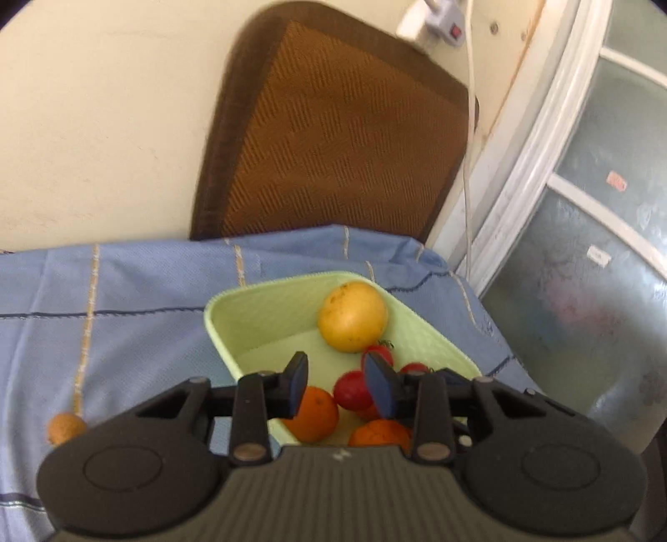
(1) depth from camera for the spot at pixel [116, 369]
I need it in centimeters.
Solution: Roughly 17.0 cm from the viewpoint.
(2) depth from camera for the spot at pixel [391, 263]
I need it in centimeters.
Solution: Roughly 45.7 cm from the viewpoint.
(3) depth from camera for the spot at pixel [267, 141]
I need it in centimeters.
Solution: Roughly 27.8 cm from the viewpoint.
